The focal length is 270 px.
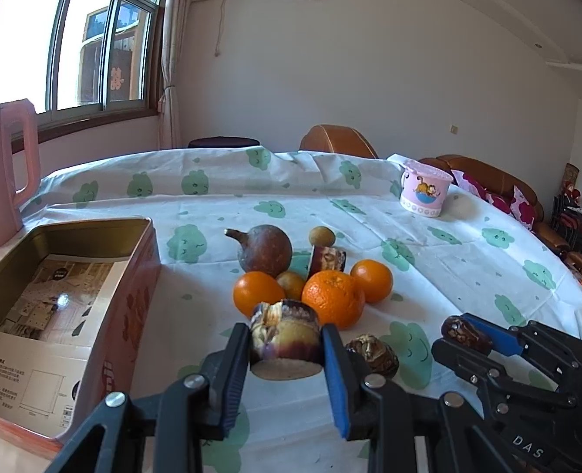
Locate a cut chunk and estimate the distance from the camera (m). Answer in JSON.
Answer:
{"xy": [286, 342], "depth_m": 0.097}

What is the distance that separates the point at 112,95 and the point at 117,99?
78mm

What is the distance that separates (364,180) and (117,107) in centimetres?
187.8

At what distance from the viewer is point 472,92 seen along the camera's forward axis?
212.3 centimetres

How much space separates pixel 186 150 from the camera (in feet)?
1.40

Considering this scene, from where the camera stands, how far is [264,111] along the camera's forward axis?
2.30 meters

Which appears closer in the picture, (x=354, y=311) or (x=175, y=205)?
(x=354, y=311)

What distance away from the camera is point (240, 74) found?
212.2 cm

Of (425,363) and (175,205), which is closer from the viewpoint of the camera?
(425,363)

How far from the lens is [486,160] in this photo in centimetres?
246.7

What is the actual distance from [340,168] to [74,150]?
143.4 centimetres

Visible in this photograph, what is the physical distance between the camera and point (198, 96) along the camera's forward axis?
2178 mm

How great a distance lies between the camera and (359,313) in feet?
0.58

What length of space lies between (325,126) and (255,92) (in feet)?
3.57

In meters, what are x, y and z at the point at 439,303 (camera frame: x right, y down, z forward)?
(0.144, 0.061, 0.223)

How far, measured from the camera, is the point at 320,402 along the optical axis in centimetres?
13.0

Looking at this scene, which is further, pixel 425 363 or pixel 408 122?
pixel 408 122

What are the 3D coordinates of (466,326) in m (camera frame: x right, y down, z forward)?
(0.115, 0.055, 0.138)
